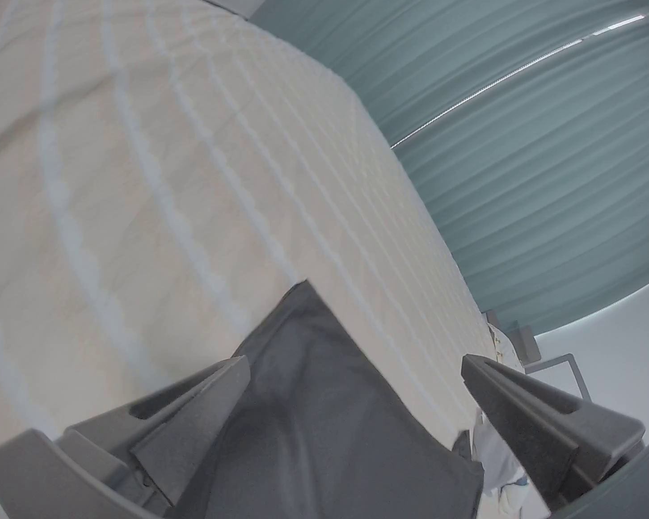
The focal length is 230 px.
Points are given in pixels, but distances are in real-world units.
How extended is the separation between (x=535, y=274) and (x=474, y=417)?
4.164 feet

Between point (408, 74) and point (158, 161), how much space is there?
1483 millimetres

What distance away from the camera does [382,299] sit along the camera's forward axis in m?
0.363

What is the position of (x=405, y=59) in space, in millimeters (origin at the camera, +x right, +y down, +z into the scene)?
(447, -1182, 1034)

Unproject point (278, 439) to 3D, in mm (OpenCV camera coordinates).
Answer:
(-39, 138, 154)

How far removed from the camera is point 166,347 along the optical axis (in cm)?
13.4

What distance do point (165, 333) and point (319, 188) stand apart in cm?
28.6

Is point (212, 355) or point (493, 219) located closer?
point (212, 355)

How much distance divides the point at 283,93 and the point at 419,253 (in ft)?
1.725

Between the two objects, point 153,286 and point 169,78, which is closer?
point 153,286

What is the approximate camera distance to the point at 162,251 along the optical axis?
155mm

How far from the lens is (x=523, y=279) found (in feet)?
4.035

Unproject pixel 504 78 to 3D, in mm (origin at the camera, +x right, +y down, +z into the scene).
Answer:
(968, -1004, 826)

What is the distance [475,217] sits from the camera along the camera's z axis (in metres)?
1.235

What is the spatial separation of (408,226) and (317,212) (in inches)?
16.28

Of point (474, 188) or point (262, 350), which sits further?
point (474, 188)

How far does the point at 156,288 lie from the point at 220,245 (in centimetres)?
6.6

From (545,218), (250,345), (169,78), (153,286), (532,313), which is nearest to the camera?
(153,286)

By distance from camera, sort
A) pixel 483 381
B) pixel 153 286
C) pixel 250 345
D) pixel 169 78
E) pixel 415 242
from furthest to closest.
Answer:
1. pixel 415 242
2. pixel 169 78
3. pixel 250 345
4. pixel 153 286
5. pixel 483 381

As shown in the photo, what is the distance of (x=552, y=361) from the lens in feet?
3.275

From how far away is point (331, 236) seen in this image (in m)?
0.325

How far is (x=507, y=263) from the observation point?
124.2cm

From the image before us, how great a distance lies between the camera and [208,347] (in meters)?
0.155
